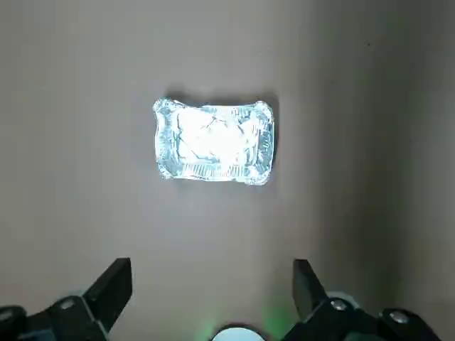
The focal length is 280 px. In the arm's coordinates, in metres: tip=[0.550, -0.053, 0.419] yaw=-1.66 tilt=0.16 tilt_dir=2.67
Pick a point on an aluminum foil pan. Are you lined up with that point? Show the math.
Aluminum foil pan: at (207, 142)
Going straight down, the gripper lands at: (240, 144)
Error right in the picture ≈ -0.065 m
Error up in the picture ≈ 0.003 m
Picture right, in the arm's axes = (cos(yaw), sin(yaw)) = (cos(-1.66), sin(-1.66)) = (-0.089, -0.996)
Picture up, in the arm's axes = (-sin(yaw), cos(yaw)) = (0.996, -0.089)
Move = error right · picture right + error up · picture up = -0.065 · (-0.089, -0.996) + 0.003 · (0.996, -0.089) = (0.009, 0.064) m
Goal = tip + move = (0.550, -0.053) + (0.009, 0.064) = (0.559, 0.011) m
Distance to move = √(0.009² + 0.064²) = 0.065 m
Lined up (within 0.02 m)? 0.065 ≥ 0.02, so no
